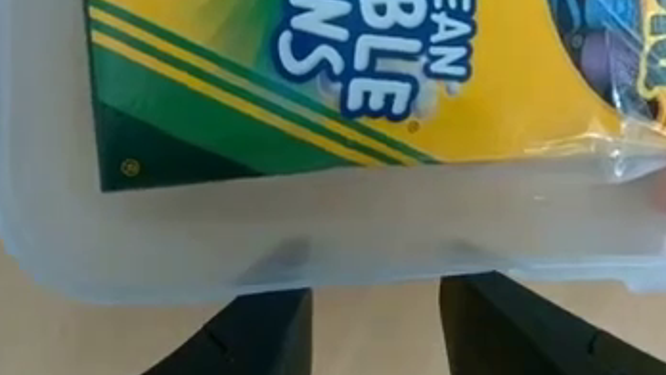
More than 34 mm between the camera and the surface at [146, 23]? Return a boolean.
true
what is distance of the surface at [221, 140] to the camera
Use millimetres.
80 mm
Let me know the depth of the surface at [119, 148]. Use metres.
0.079 m
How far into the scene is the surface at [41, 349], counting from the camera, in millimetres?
112 mm
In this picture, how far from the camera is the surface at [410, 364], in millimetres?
135 mm
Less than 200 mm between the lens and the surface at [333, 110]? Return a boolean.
true
